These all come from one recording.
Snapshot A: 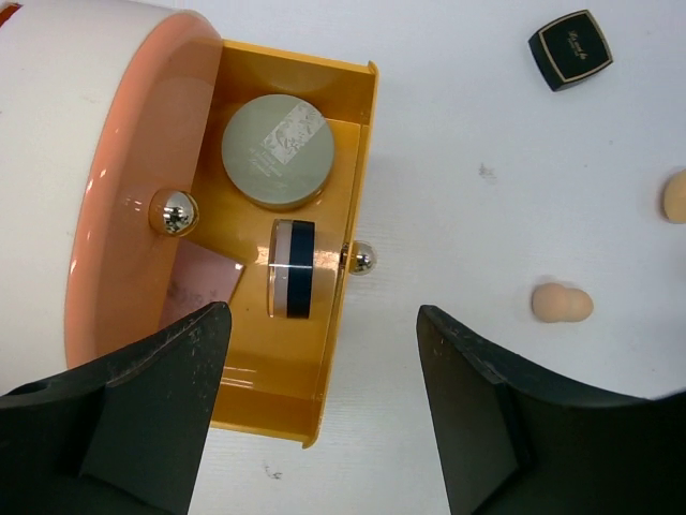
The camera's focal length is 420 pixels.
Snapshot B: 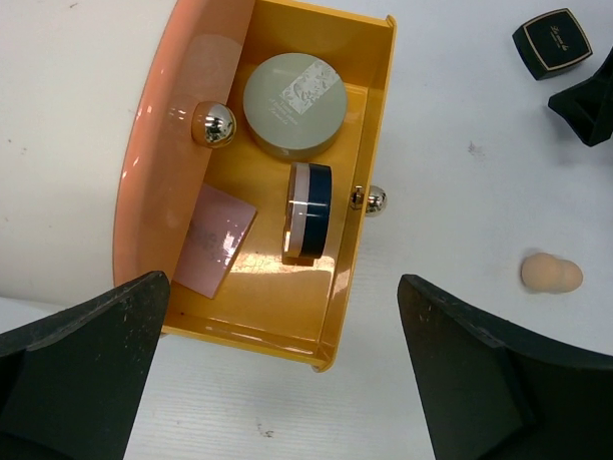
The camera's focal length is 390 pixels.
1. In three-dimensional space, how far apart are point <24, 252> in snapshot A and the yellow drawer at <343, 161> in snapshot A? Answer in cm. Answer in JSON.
{"result_cm": 20.9}
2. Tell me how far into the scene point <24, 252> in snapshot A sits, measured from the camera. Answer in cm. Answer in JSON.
{"result_cm": 14.7}
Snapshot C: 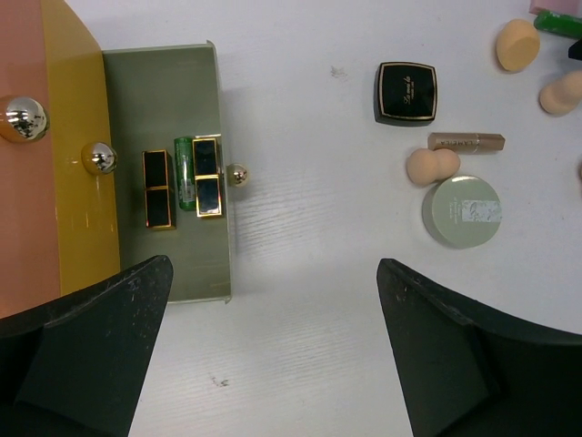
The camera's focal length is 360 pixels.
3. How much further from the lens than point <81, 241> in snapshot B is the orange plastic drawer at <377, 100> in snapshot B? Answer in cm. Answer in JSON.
{"result_cm": 10.8}
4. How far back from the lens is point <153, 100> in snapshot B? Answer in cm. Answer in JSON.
{"result_cm": 14.7}
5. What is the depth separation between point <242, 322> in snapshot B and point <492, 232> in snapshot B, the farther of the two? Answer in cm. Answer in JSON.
{"result_cm": 13.0}
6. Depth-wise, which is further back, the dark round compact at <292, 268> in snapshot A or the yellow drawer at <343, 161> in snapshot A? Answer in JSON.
{"result": "yellow drawer"}
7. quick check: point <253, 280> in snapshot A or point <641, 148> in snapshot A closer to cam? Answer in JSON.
{"result": "point <253, 280> in snapshot A"}
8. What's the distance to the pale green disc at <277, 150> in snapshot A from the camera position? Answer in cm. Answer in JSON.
{"result_cm": 27.9}
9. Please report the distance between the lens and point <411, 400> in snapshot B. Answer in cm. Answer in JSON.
{"result_cm": 37.4}
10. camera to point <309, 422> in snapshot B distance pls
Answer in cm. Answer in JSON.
{"result_cm": 36.4}
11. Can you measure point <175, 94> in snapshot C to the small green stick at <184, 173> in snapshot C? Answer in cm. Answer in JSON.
{"result_cm": 7.5}
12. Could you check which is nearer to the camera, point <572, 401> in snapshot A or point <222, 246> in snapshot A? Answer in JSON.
{"result": "point <572, 401> in snapshot A"}
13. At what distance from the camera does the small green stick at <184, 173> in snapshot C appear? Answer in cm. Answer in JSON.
{"result_cm": 33.4}
